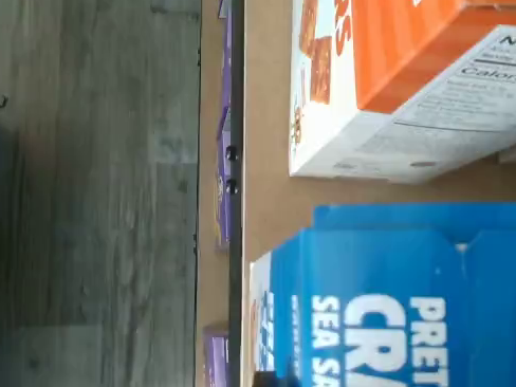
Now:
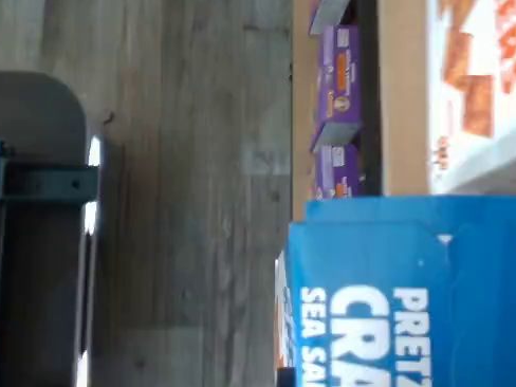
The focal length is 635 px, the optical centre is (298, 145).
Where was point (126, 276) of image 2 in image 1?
[18, 270]
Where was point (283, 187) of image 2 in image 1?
[191, 176]
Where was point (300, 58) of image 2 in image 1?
[209, 43]
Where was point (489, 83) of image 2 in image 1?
[328, 44]
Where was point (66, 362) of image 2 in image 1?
out of view
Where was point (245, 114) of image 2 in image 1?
[152, 100]
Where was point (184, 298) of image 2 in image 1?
[82, 293]
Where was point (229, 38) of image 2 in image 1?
[136, 20]
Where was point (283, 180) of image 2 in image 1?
[191, 169]
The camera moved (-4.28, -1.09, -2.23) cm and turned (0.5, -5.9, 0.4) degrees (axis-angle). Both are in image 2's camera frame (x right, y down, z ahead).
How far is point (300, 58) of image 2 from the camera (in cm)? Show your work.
In image 1: (209, 43)
Lens distortion: small
With the camera's turn undone = (209, 43) rotated by (-0.5, 5.9, -0.4) degrees = (274, 50)
Disparity in x = 274 - 300 = -26 px
Pixels from centre = 274 - 298 = -24 px
Depth = (focal length · move right - pixels from centre · move ahead) / disparity = (635 · (-4.28) - (-24) · (-2.23)) / (-26) = (-2717.8 - 53.52) / (-26) = -2771.32 / (-26) = 106.6 cm
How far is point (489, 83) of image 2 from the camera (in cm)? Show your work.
In image 1: (328, 44)
Lens distortion: small
With the camera's turn undone = (328, 44) rotated by (-0.5, 5.9, -0.4) degrees = (393, 48)
Disparity in x = 393 - 489 = -96 px
Pixels from centre = 393 - 298 = 95 px
Depth = (focal length · move right - pixels from centre · move ahead) / disparity = (635 · (-4.28) - 95 · (-2.23)) / (-96) = (-2717.8 - (-211.85)) / (-96) = -2505.95 / (-96) = 26.1 cm
